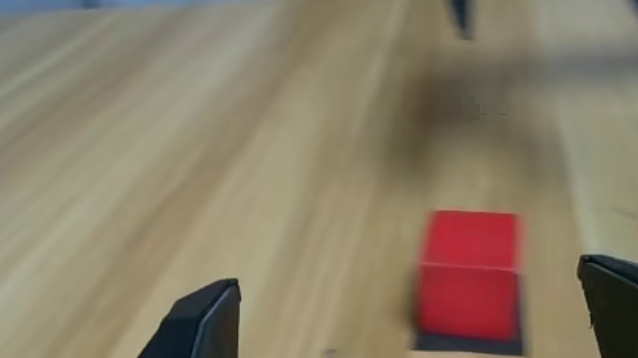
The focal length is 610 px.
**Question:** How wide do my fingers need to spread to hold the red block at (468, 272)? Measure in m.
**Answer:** In reality, the red block at (468, 272) is 0.038 m wide.

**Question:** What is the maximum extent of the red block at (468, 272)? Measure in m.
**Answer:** The overall length of the red block at (468, 272) works out to 0.055 m.

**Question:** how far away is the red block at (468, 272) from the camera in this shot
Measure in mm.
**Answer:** The range from the camera to the red block at (468, 272) is 244 mm.

